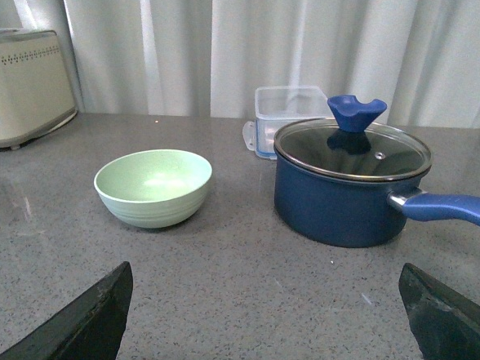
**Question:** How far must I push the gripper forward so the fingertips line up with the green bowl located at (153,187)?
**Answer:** Projected onto the approach axis, the distance from the fingertips to the green bowl comes to 0.309 m.

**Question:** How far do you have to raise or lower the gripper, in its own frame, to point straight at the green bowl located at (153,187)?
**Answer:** The gripper's vertical error to the green bowl located at (153,187), expressed in its own frame, is 0.136 m down.

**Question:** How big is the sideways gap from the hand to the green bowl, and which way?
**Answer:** The left/right displacement of the green bowl relative to the tool tip is 0.115 m to the left.

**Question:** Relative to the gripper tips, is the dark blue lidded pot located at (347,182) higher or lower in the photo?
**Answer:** The dark blue lidded pot located at (347,182) is higher in the photo.

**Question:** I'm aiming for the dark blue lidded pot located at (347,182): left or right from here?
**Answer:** To grasp the dark blue lidded pot, the jaws have to slide right.

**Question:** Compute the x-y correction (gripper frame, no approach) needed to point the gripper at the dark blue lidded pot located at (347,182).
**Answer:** To center the dark blue lidded pot located at (347,182) on the tool axis, the gripper moves 0.098 m to the right and 0.069 m down.

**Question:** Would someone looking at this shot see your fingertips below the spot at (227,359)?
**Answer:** No.

